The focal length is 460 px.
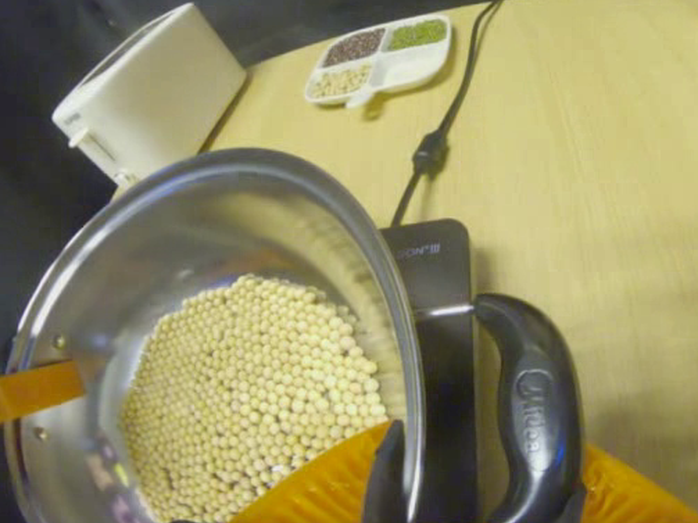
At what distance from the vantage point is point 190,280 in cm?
27.5

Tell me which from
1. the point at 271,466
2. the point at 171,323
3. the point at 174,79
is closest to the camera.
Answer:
the point at 271,466

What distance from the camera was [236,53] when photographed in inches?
25.42

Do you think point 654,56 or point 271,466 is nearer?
point 271,466

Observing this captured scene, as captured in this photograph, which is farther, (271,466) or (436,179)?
(436,179)

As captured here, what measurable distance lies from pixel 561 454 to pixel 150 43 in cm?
52.3

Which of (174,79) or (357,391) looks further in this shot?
(174,79)

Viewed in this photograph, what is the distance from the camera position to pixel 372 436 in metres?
0.136

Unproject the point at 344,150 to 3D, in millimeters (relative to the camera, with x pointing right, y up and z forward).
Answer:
(-6, 106, 368)

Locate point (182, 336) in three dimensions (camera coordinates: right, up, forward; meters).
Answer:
(-0.107, -0.052, 0.263)

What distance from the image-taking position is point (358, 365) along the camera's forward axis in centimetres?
20.3

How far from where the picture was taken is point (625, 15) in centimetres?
33.2

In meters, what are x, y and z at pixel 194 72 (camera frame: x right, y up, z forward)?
(-0.197, 0.245, 0.465)

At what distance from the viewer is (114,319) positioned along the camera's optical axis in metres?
0.270

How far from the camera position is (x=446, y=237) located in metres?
0.228

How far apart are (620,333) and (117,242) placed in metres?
0.294

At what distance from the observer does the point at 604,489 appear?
0.088 meters

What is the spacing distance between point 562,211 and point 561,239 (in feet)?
0.077

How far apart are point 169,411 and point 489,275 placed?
0.699ft

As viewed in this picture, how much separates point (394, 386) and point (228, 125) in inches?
17.03

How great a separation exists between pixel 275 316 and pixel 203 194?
0.084m

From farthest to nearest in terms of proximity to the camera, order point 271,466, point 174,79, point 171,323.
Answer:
1. point 174,79
2. point 171,323
3. point 271,466

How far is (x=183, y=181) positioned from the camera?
0.231m
